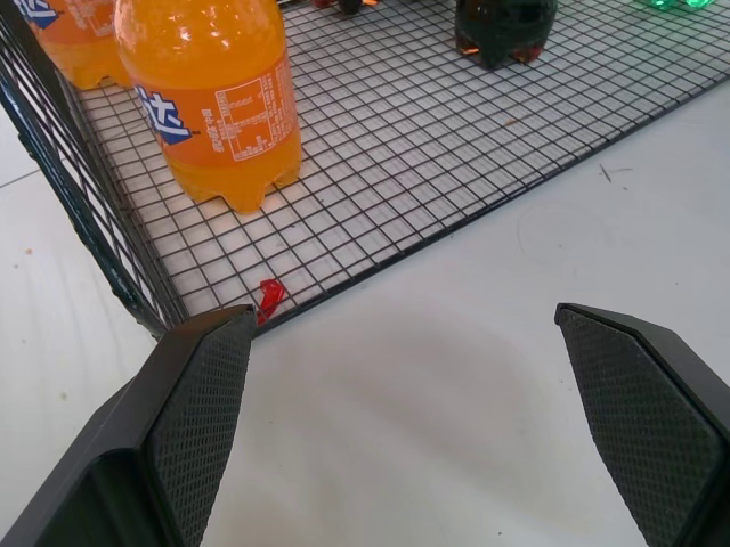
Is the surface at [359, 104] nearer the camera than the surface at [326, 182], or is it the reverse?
That's the surface at [326, 182].
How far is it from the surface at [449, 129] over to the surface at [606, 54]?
About 5.5 in.
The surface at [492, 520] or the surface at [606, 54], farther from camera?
The surface at [606, 54], it's more distant.
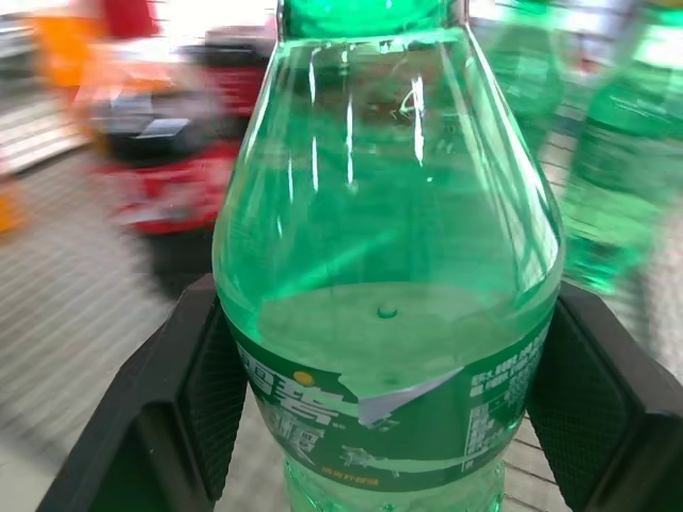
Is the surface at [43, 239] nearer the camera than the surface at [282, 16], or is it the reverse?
That's the surface at [282, 16].
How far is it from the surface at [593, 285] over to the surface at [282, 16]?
About 10.2 in.
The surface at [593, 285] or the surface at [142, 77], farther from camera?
The surface at [593, 285], it's more distant.
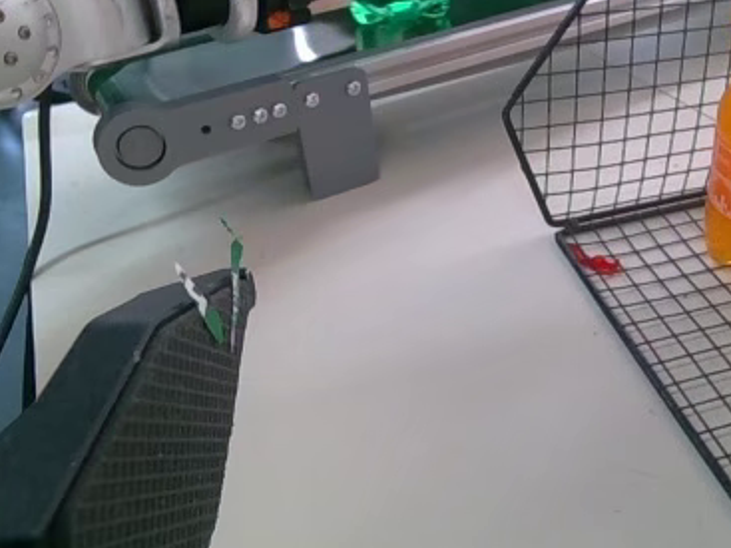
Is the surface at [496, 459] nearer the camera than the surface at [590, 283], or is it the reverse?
That's the surface at [496, 459].
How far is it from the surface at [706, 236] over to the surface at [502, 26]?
About 7.0 in.
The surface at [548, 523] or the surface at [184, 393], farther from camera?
The surface at [548, 523], it's more distant.
